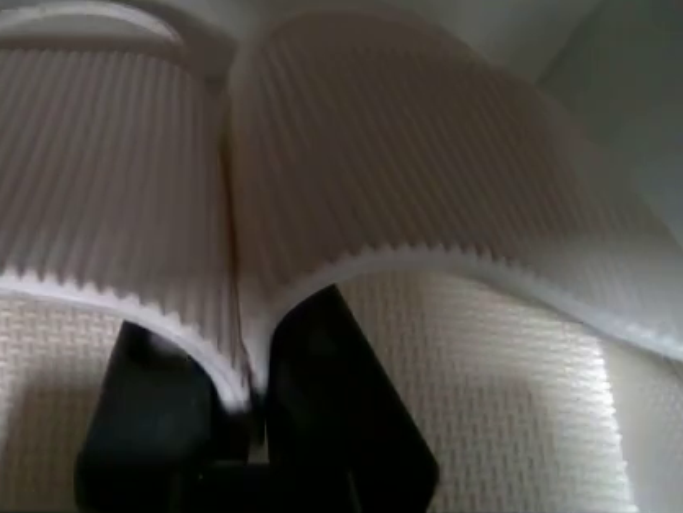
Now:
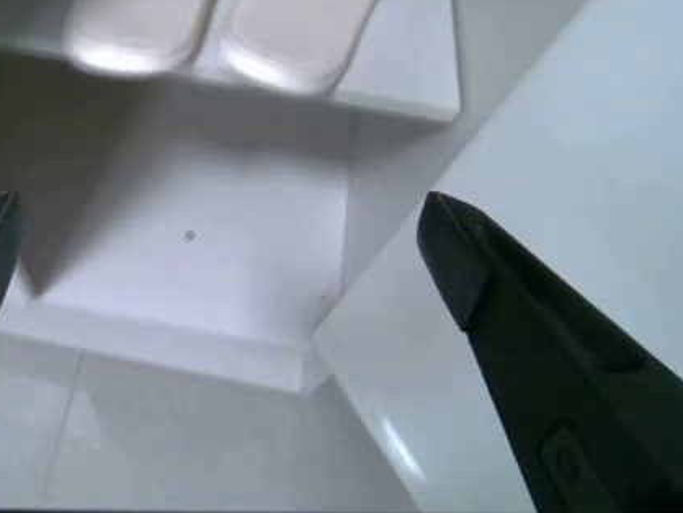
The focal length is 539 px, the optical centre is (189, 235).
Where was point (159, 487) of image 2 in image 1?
out of view
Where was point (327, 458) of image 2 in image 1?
out of view
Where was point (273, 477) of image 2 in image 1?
out of view
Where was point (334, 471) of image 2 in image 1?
out of view
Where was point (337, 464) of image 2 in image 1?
out of view
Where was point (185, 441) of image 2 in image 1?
out of view
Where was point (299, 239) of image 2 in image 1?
out of view
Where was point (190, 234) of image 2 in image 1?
out of view
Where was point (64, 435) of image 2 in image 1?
out of view
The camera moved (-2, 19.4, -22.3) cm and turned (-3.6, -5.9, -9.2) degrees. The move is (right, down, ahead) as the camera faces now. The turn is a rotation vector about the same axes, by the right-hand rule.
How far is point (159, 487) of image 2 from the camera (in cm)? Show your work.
Same point in image 1: out of view, so can't triangulate
Estimated depth ≈ 50.1 cm
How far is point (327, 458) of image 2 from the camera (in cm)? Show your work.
Same point in image 1: out of view, so can't triangulate
Estimated depth ≈ 51.5 cm
